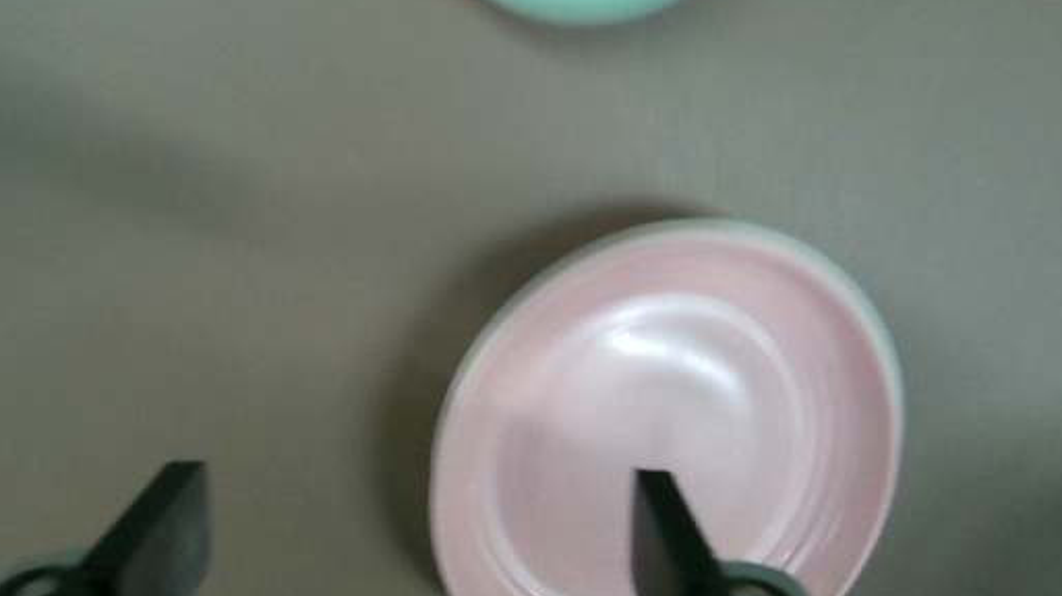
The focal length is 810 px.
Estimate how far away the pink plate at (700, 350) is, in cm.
31.9
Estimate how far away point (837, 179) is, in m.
0.331
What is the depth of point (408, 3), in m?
0.290
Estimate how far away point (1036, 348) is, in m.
0.363
